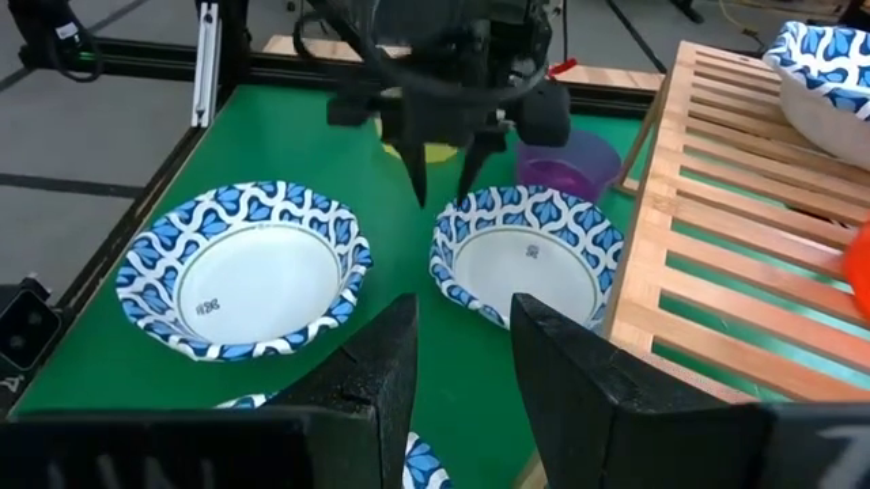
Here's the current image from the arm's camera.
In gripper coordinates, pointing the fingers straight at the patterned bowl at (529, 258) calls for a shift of 3.2 in to the right and 4.2 in down.
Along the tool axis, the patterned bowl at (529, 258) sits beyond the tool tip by 11.9 in.
